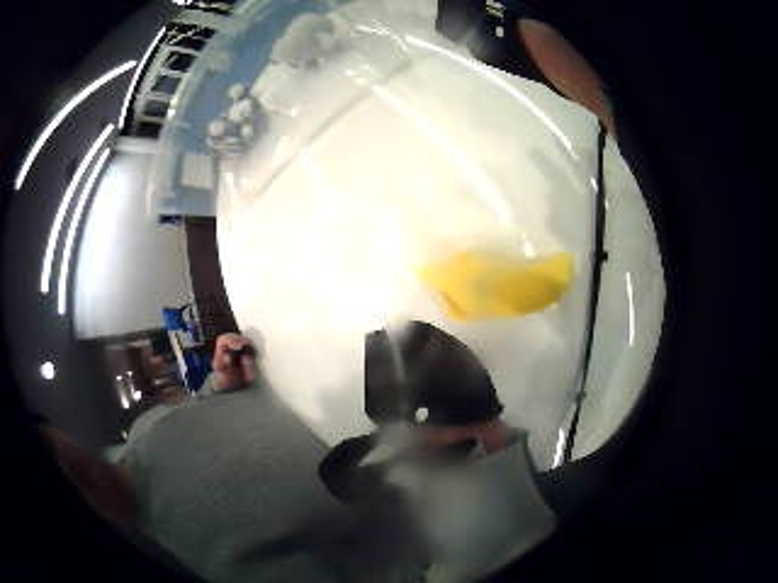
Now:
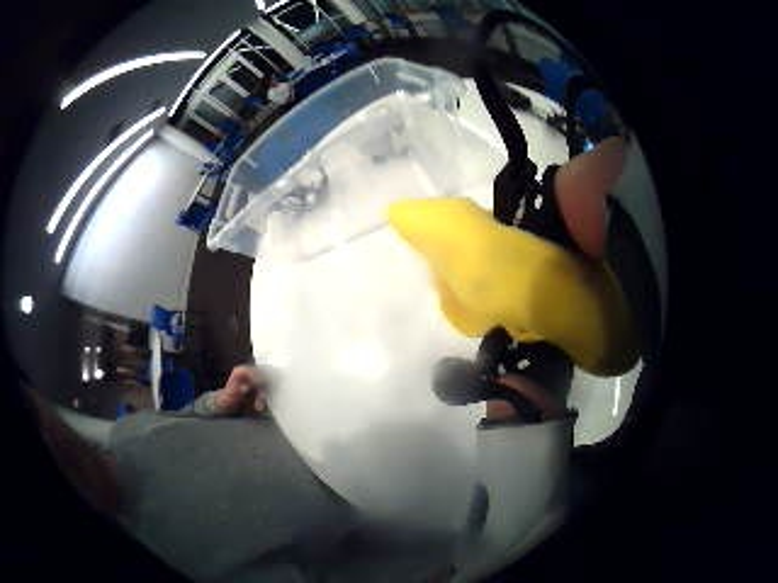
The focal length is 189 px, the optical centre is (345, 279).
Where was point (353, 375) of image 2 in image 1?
[331, 317]
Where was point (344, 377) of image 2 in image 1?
[322, 322]
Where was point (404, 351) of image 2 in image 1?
[384, 273]
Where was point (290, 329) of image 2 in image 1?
[261, 281]
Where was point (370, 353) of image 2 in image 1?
[344, 285]
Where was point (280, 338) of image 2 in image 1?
[255, 295]
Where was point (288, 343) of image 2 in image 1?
[262, 298]
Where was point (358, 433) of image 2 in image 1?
[352, 386]
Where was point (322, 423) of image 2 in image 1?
[314, 380]
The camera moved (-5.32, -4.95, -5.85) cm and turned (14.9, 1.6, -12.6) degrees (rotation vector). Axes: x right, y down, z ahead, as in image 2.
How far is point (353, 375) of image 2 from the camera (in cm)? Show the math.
Match in image 1: (331, 317)
Lens distortion: too large to triangulate
Depth by eye ≈ 27.2 cm
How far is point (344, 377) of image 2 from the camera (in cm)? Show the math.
Match in image 1: (322, 322)
Lens distortion: too large to triangulate
Depth by eye ≈ 27.8 cm
